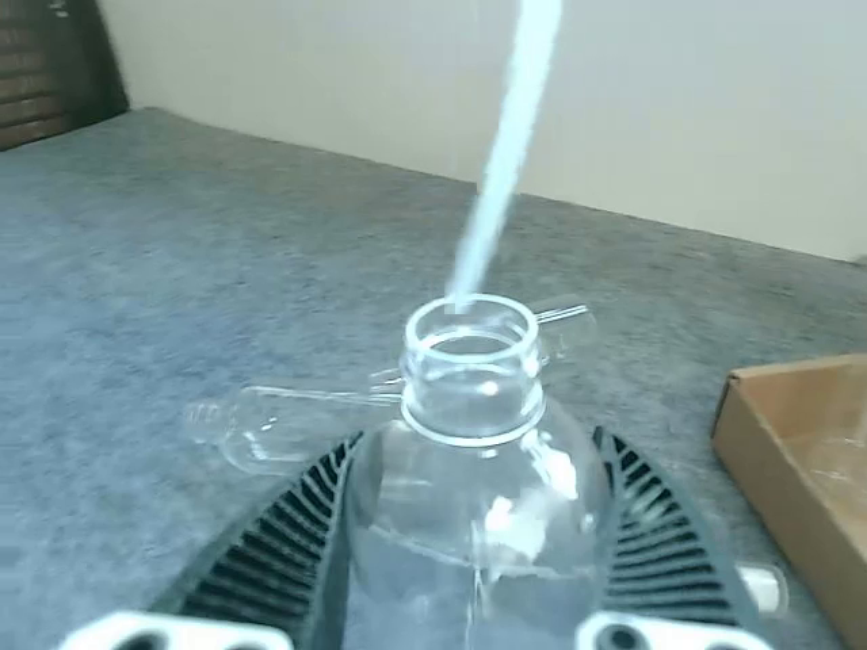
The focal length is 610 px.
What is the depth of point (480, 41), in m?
0.461
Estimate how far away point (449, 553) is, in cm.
10.0
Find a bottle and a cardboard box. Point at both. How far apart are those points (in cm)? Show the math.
Bottle: at (477, 501), depth ≈ 10.0 cm
Cardboard box: at (810, 520), depth ≈ 21.2 cm
Gap in the image plane ≈ 12.7 cm
Depth gap = 21.2 - 10.0 = 11.2 cm
Total distance = sqrt(gap in the image plane^2 + depth gap^2) = sqrt(12.7^2 + 11.2^2) = 16.9 cm
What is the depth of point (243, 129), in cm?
64.4
